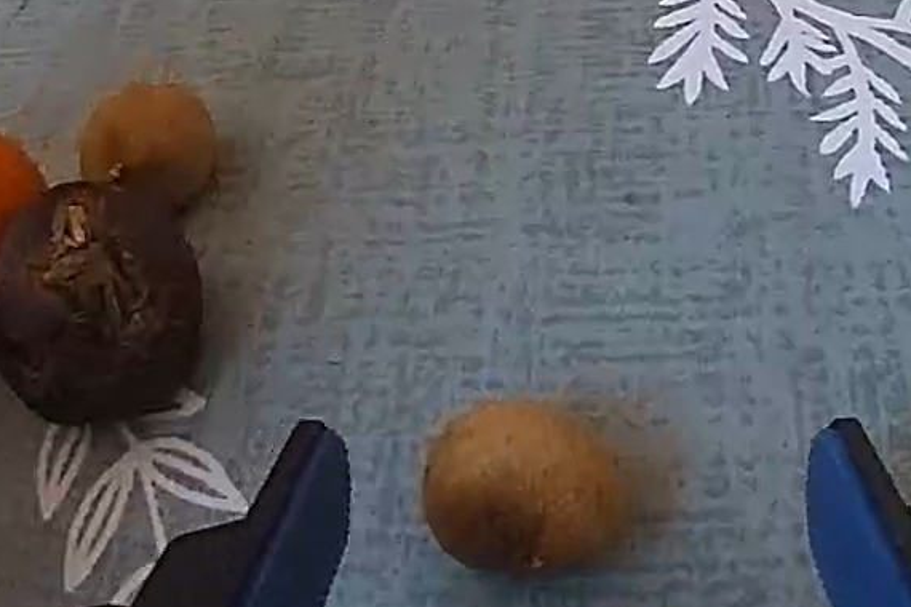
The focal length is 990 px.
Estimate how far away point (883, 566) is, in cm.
8.9
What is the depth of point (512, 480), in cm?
12.6
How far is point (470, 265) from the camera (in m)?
0.17
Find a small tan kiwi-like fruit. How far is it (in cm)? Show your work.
Pixel: (521, 486)
Edges: (422, 485), (627, 485)
Size in pixels = 627 - 422 = 205 px
True size ≈ 2.8 cm
Depth = focal length * true size / size in pixels = 990 * 2.8 / 205 = 13.5 cm
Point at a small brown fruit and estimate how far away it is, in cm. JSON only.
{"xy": [96, 269], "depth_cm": 14.5}
